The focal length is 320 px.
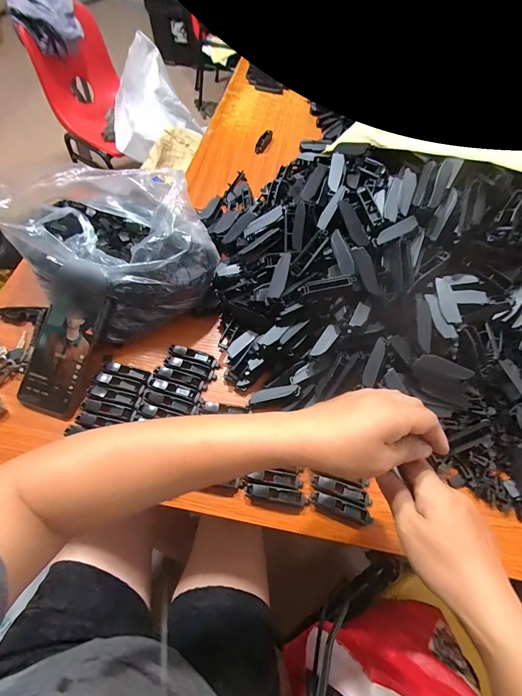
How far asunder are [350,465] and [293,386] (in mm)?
193

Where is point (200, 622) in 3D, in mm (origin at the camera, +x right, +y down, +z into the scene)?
(-80, 360, 418)

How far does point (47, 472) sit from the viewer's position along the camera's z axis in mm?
212

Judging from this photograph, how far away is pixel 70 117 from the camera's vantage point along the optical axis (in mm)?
1373

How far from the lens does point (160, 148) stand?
1.225 m

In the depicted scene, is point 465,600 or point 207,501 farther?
point 207,501

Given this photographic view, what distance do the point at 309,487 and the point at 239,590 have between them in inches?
7.88

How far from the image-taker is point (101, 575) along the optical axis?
0.454 m

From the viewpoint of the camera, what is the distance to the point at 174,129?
1.292m

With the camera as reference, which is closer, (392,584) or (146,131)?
(392,584)

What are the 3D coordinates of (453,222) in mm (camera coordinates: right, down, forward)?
(250, -163, 413)

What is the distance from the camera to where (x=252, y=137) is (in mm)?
766

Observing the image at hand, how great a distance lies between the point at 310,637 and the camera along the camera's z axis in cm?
44.0

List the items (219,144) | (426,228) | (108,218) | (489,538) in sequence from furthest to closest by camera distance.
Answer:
(219,144) > (108,218) > (426,228) > (489,538)

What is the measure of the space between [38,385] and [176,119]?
4.501 feet

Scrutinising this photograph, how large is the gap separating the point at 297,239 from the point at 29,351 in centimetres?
40.9

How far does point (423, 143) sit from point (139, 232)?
44.2 cm

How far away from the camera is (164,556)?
0.714 meters

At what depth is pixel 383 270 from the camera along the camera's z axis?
0.411 m

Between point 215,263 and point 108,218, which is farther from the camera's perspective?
point 108,218

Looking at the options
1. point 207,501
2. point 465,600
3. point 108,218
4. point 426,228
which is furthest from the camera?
point 108,218

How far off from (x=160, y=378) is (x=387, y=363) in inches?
12.27

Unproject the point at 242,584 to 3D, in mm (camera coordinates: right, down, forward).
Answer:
(-26, 342, 459)
